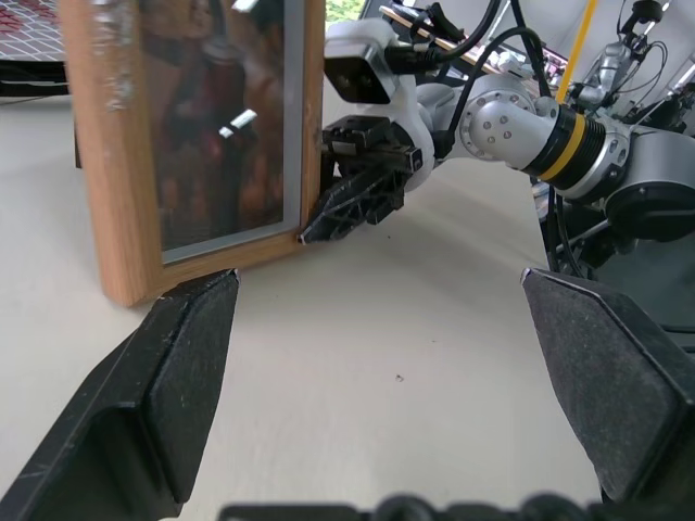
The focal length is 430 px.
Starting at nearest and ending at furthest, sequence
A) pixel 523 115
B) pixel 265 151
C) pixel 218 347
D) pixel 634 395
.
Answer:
pixel 634 395, pixel 218 347, pixel 265 151, pixel 523 115

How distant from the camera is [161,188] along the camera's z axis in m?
0.19

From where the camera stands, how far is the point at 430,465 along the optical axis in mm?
202

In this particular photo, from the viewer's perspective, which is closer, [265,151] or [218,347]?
[218,347]

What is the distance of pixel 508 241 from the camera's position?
41.5 cm

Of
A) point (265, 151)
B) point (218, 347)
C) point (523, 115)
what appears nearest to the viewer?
point (218, 347)

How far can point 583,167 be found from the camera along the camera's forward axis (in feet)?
1.03

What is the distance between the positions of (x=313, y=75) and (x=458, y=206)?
9.94 inches

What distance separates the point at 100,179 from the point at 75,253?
73 mm

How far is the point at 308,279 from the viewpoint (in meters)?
0.27

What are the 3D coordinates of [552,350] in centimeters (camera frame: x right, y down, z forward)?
(4.4, 1.9, 9.1)

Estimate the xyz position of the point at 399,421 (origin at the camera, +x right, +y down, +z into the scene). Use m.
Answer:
(0.026, 0.081, 0.216)

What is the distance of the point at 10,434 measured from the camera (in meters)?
0.15

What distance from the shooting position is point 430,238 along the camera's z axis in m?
0.37

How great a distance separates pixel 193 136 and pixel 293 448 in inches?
5.81

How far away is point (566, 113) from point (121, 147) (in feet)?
0.96

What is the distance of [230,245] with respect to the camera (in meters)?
0.23

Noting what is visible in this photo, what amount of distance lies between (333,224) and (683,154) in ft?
0.84

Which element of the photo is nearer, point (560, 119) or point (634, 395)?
point (634, 395)

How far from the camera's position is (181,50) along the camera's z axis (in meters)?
0.18

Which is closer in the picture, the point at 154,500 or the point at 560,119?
the point at 154,500

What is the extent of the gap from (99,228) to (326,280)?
0.14m

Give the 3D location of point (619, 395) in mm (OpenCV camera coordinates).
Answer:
(44, 22, 69)
